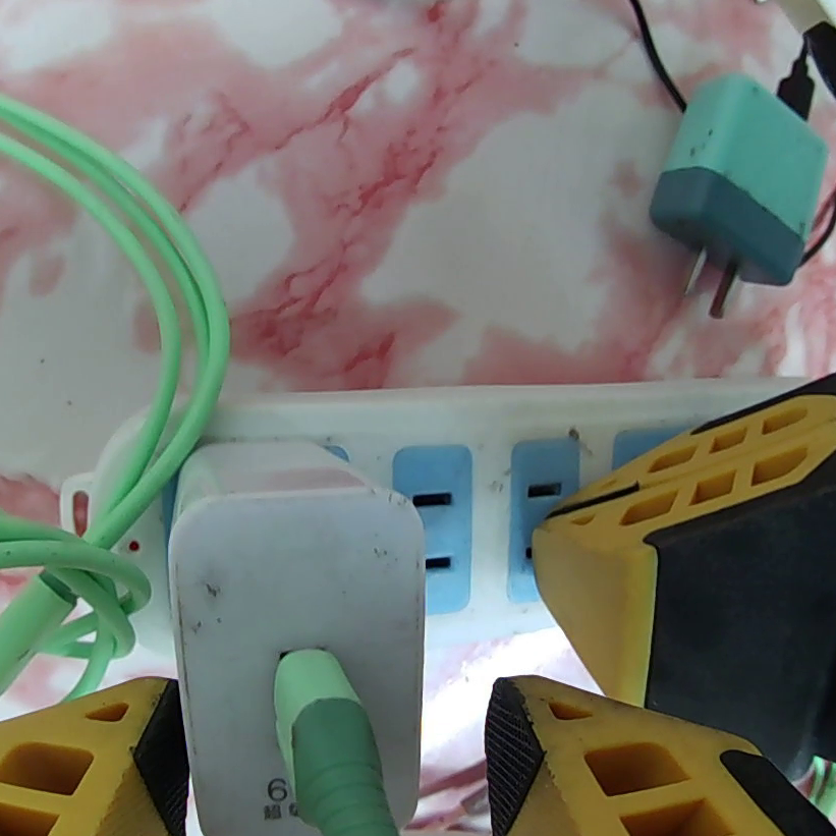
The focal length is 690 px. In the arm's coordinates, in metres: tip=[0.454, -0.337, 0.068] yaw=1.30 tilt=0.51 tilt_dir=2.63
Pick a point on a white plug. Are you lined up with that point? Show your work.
White plug: at (299, 576)
Going straight down, the gripper lands at: (298, 686)
Gap right in the picture ≈ -0.001 m
Gap up in the picture ≈ 0.021 m
Picture right, in the arm's axes = (cos(yaw), sin(yaw)) = (cos(1.30), sin(1.30)) = (0.267, 0.964)
Picture up, in the arm's axes = (-sin(yaw), cos(yaw)) = (-0.964, 0.267)
Move = gap right · picture right + gap up · picture up = -0.001 · (0.267, 0.964) + 0.021 · (-0.964, 0.267) = (-0.021, 0.005) m
Goal = tip + move = (0.454, -0.337) + (-0.021, 0.005) = (0.433, -0.332) m
Length of the move = √((-0.021)² + 0.005²) = 0.022 m
Lined up (within 0.02 m)? 0.022 ≥ 0.02, so no
